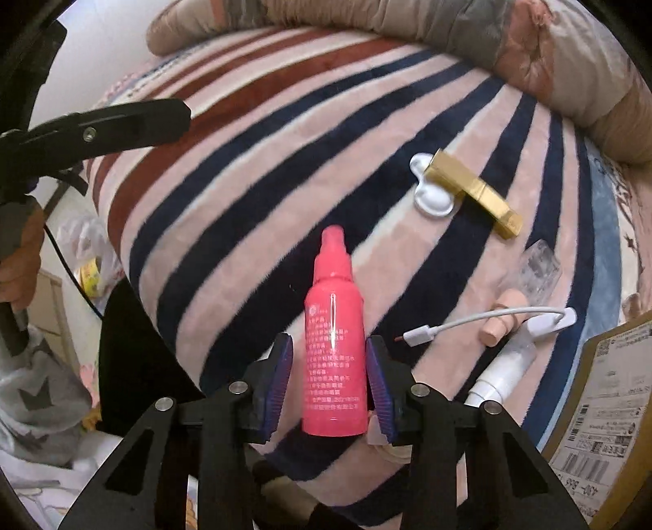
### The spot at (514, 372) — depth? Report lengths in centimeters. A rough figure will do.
11

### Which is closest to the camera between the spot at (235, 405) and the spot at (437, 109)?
spot at (235, 405)

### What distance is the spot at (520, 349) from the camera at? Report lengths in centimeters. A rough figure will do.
11

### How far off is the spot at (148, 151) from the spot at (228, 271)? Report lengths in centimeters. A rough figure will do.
23

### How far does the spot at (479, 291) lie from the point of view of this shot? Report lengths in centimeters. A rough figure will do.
14

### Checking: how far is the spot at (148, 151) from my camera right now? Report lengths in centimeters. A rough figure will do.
22

